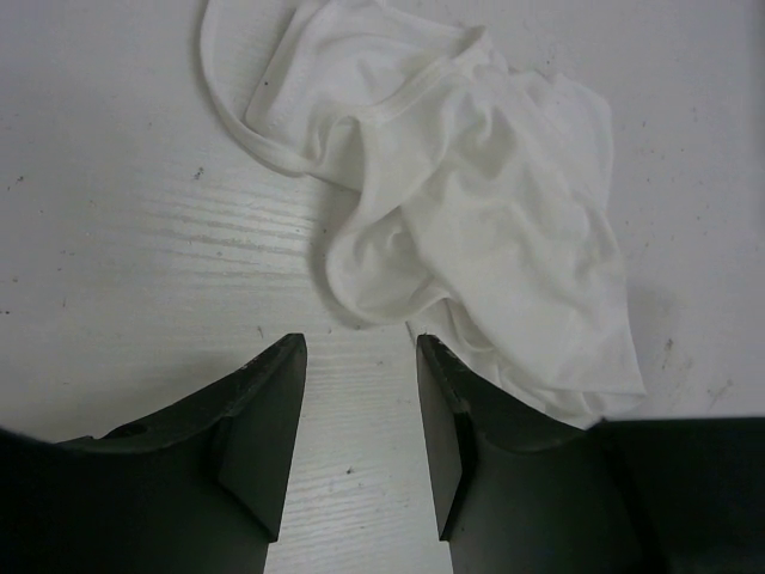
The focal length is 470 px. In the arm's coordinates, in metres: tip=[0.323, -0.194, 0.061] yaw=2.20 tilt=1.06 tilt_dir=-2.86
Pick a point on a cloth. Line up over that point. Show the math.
Cloth: pixel (476, 238)
Going straight down, the gripper lands at: (298, 342)
Gap right in the picture ≈ 0.091 m
Gap up in the picture ≈ 0.051 m
Picture right, in the arm's axes = (cos(yaw), sin(yaw)) = (cos(2.20), sin(2.20)) = (-0.589, 0.808)
Picture up, in the arm's axes = (-sin(yaw), cos(yaw)) = (-0.808, -0.589)
Move = gap right * picture right + gap up * picture up = 0.091 * (-0.589, 0.808) + 0.051 * (-0.808, -0.589) = (-0.095, 0.043) m
New position = tip + move = (0.323, -0.194) + (-0.095, 0.043) = (0.228, -0.151) m
Distance to move = sqrt((-0.095)^2 + 0.043^2) = 0.104 m
Lined up already (within 0.02 m)? 0.104 >= 0.02, so no
